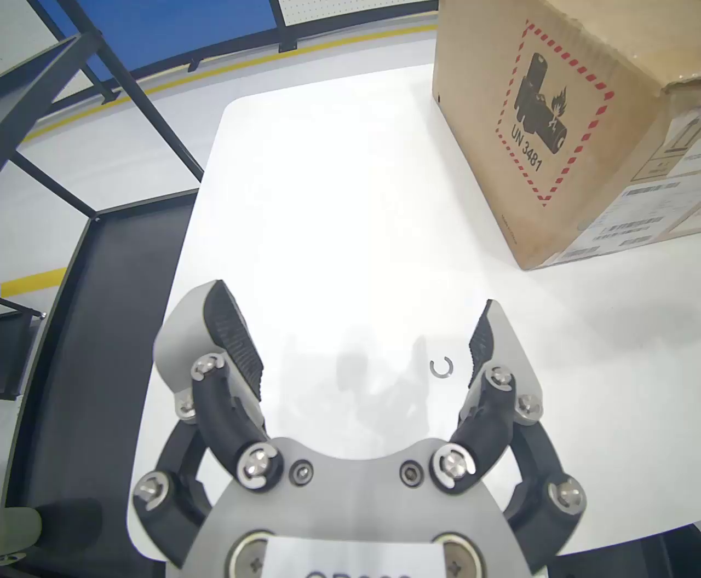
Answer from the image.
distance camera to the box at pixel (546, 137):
17 cm.
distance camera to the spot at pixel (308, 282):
26 cm.
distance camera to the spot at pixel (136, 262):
59 cm.
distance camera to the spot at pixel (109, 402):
45 cm.
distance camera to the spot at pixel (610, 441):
17 cm.
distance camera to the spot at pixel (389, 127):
35 cm.
